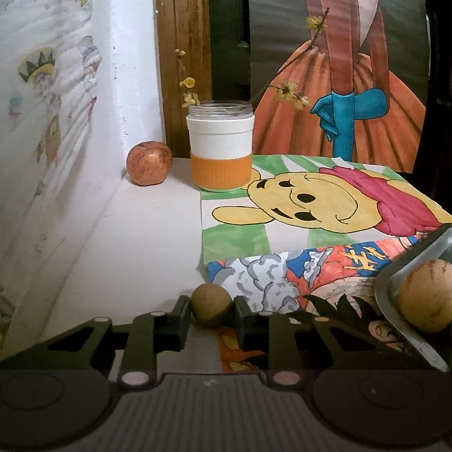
i need the depth for the round tan fruit located at (211,301) Answer: 15.1 cm
teleop here, will the round tan fruit located at (211,301) fit between the pads at 6 cm open? Answer: Yep
